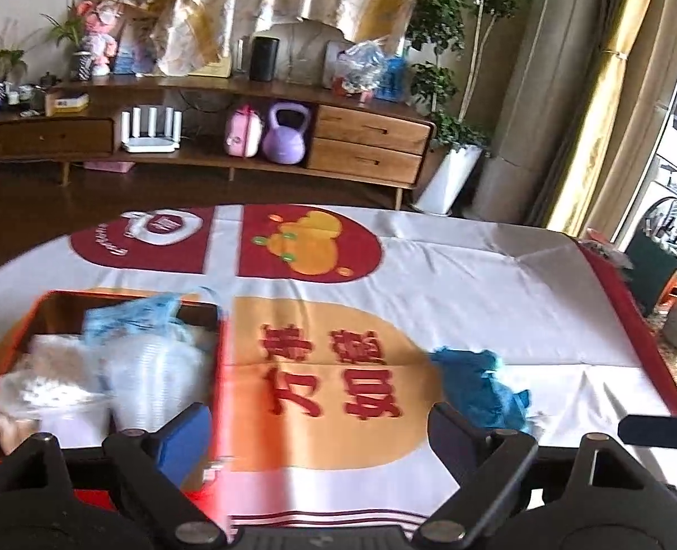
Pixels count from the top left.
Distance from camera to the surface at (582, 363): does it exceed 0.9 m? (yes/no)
No

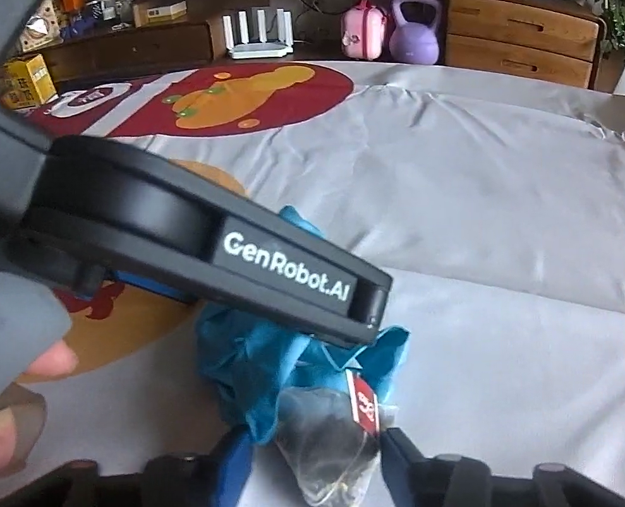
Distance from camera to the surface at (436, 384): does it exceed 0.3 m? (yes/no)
No

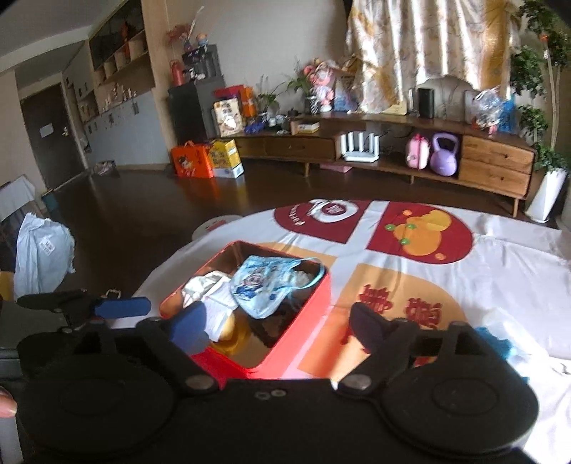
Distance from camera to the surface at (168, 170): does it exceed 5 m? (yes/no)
No

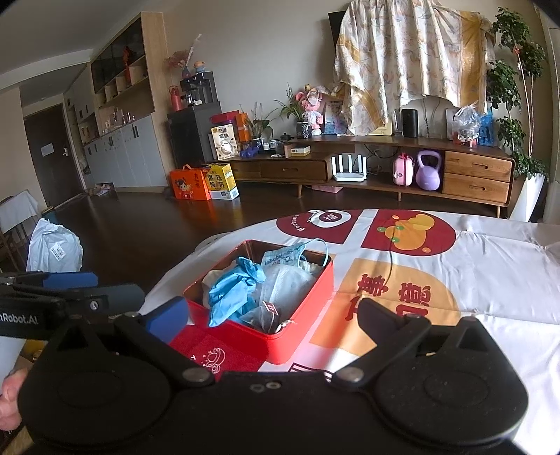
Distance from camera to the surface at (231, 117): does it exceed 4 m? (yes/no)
No

